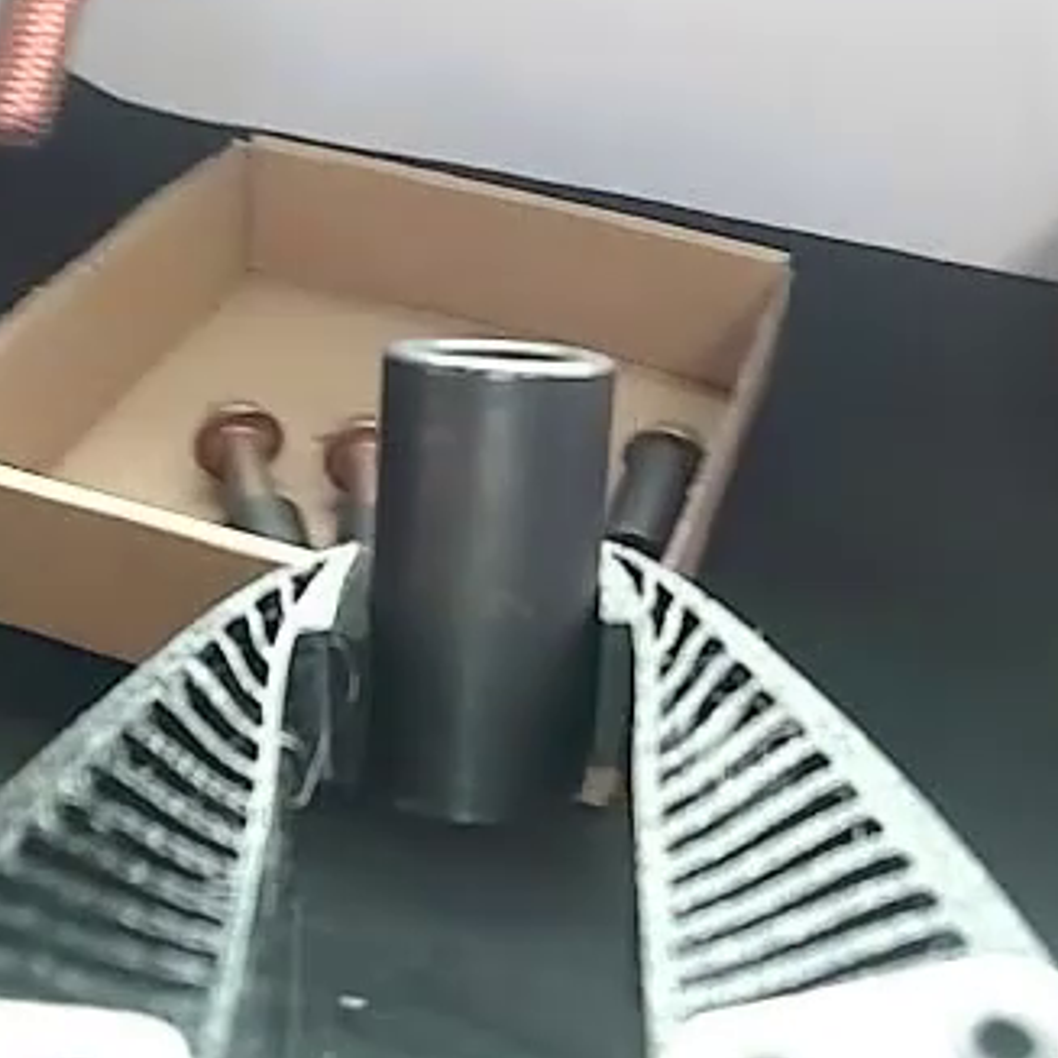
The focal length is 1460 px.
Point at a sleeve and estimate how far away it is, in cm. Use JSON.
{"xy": [496, 461], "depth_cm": 11.4}
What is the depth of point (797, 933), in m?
0.085
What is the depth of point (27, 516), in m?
0.280
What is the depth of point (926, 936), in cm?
8.6
